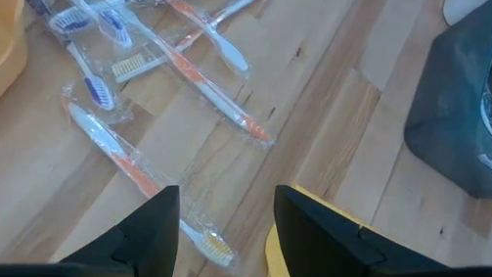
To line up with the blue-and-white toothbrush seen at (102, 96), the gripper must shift left.
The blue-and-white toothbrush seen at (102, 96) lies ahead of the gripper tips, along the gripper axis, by 0.151 m.
